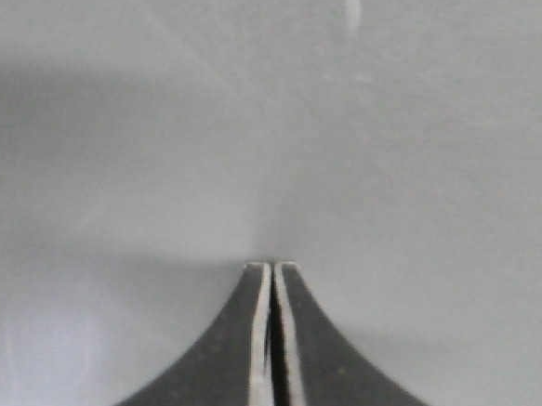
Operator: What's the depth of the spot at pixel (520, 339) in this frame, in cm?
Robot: Estimated at 12.8 cm.
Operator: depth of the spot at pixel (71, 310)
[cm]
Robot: It's roughly 12.8 cm from the lens.
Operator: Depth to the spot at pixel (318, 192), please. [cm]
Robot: 11.6 cm or so.
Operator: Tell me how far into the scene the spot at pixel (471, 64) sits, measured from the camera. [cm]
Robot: The depth is 10.5 cm.
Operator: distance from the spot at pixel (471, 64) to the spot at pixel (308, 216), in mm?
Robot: The distance is about 53 mm.
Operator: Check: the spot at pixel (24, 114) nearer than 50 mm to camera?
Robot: nope
